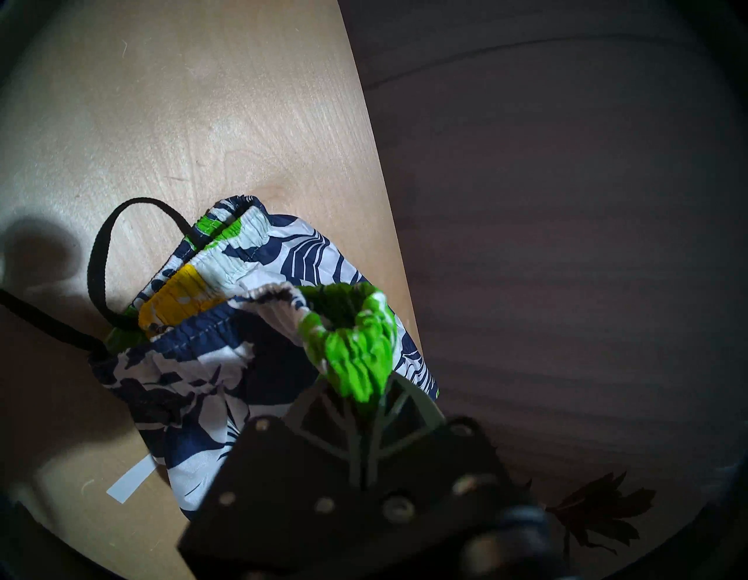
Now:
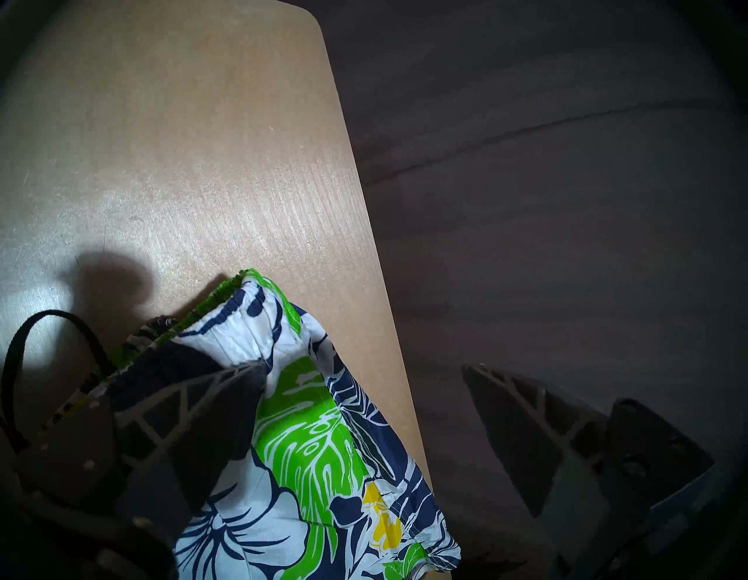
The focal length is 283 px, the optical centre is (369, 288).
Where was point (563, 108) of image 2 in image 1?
[520, 31]
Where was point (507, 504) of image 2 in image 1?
[474, 394]
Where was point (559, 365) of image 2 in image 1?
[514, 264]
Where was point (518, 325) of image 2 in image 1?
[478, 230]
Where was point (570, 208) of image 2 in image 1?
[525, 120]
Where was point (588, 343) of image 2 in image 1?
[539, 242]
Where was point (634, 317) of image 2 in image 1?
[579, 217]
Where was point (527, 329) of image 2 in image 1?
[486, 233]
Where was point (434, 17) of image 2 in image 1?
out of view
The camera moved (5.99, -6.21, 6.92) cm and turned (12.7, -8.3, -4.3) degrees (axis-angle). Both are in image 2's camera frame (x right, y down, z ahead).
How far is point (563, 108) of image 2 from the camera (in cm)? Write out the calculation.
Match in image 1: (520, 31)
Lens distortion: too large to triangulate
Depth by eye ≈ 50.6 cm
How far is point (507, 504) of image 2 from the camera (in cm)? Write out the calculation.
Match in image 1: (474, 394)
Lens distortion: too large to triangulate
Depth by eye ≈ 95.9 cm
